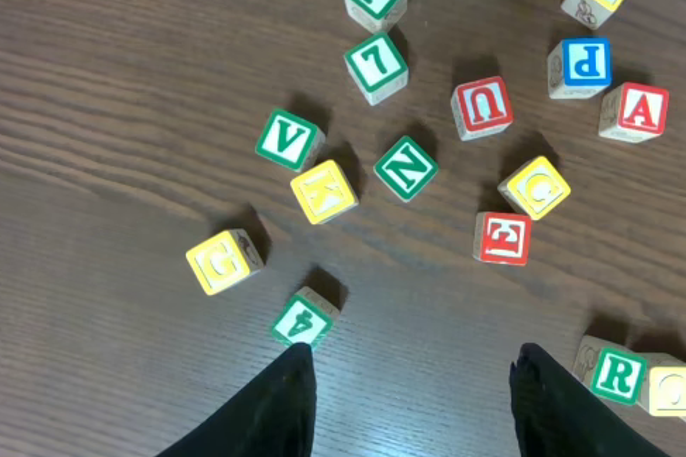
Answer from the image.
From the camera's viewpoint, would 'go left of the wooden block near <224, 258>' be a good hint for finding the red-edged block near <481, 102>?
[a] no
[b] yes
[a] no
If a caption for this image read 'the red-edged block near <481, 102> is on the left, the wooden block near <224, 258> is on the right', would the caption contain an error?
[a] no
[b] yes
[b] yes
